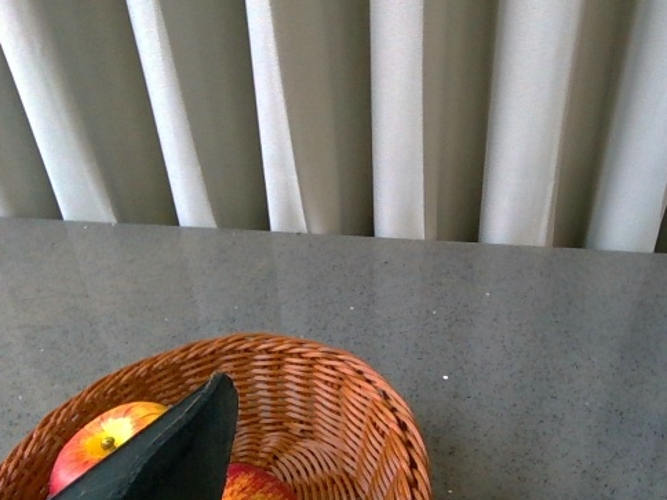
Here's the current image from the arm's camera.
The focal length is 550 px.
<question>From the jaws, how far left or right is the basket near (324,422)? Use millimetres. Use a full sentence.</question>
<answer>The left-right offset of the basket near (324,422) with respect to the end effector is 65mm to the left.</answer>
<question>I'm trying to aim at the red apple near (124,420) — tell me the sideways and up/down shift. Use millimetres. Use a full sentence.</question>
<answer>The in-plane displacement between the gripper axis and the red apple near (124,420) amounts to 171mm to the left and 161mm down.</answer>
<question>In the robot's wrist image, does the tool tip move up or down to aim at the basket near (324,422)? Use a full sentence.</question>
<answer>Pointing the TCP at the basket near (324,422) means moving it in the image down.</answer>
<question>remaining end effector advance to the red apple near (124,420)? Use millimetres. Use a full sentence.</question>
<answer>For the fingertips to be even with the red apple near (124,420), the arm must advance 156mm.</answer>
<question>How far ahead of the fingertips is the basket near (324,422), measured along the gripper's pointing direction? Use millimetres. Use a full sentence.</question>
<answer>The remaining forward travel before the fingers are even with the basket near (324,422) is 207mm.</answer>
